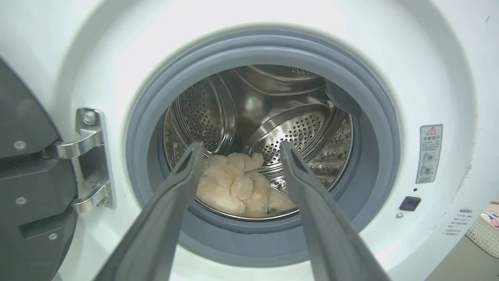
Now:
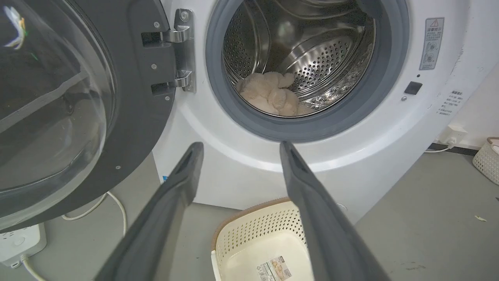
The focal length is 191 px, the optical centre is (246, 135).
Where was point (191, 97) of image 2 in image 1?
[110, 213]
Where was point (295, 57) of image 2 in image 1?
[265, 132]
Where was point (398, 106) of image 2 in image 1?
[394, 223]
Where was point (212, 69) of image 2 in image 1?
[135, 182]
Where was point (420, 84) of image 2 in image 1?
[418, 199]
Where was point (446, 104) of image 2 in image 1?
[454, 224]
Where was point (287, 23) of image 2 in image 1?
[254, 98]
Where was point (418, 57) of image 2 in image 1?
[413, 169]
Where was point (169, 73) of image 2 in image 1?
[53, 204]
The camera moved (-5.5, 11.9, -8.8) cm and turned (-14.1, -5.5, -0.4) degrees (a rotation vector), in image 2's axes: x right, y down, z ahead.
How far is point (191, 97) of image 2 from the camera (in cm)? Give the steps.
Match in image 1: (110, 213)
Lens distortion: small
Without the rotation = (110, 213) rotated by (14.1, 5.5, 0.4) degrees = (143, 159)
Parallax in y = 159 - 97 = 62 px
Pixels from centre = 159 - 135 = 24 px
Depth = (focal length · move down - pixels from centre · move ahead) / parallax = (191 · 11.9 - 24 · (-8.8)) / 62 = (2272.9 - (-211.2)) / 62 = 2484.1 / 62 = 40.1 cm
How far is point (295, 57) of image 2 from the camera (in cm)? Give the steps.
Match in image 1: (265, 132)
Lens distortion: small
Without the rotation = (265, 132) rotated by (14.1, 5.5, 0.4) degrees = (285, 84)
Parallax in y = 84 - 57 = 27 px
Pixels from centre = 84 - 135 = -51 px
Depth = (focal length · move down - pixels from centre · move ahead) / parallax = (191 · 11.9 - (-51) · (-8.8)) / 27 = (2272.9 - 448.8) / 27 = 1824.1 / 27 = 67.6 cm
